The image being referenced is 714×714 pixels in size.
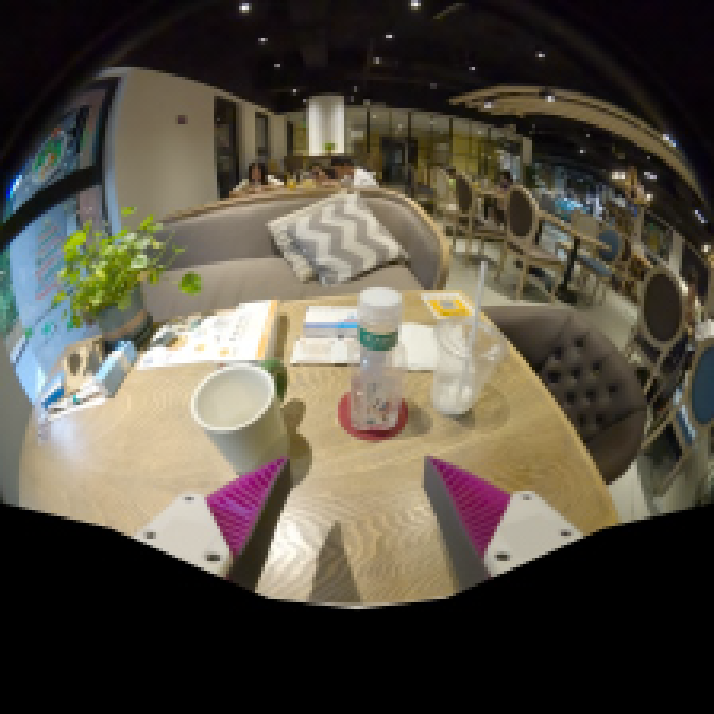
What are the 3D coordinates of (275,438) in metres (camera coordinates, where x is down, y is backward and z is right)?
(0.081, -0.258, -0.080)

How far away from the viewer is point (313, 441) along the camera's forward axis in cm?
31.4

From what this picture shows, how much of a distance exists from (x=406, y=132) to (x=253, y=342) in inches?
245.47

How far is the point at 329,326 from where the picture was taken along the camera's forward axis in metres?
0.453

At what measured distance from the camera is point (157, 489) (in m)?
0.239

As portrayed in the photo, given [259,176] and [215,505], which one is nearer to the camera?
[215,505]

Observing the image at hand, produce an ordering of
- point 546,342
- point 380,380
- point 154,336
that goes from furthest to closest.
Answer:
point 546,342
point 154,336
point 380,380

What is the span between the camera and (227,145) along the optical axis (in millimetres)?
2752

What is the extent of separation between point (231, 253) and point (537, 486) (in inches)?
59.32

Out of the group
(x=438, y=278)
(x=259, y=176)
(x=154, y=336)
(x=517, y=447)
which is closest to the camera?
(x=517, y=447)

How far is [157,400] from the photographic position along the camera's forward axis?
0.347 meters

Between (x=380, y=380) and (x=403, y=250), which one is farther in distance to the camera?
(x=403, y=250)

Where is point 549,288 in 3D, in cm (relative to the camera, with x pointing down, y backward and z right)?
(-71.7, -236.9, 203.7)

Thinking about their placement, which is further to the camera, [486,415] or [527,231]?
[527,231]

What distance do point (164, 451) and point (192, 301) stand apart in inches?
35.98

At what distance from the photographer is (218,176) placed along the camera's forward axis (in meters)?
2.751

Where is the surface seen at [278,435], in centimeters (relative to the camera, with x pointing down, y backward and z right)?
(7.9, -26.5, -7.9)

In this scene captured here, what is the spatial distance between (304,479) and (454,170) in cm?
399.3

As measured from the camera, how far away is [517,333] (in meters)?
0.727

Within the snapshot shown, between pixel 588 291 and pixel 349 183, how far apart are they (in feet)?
10.203

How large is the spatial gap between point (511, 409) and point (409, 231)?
1041 millimetres

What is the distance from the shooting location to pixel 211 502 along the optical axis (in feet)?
0.314

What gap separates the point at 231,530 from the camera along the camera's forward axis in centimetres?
7.9
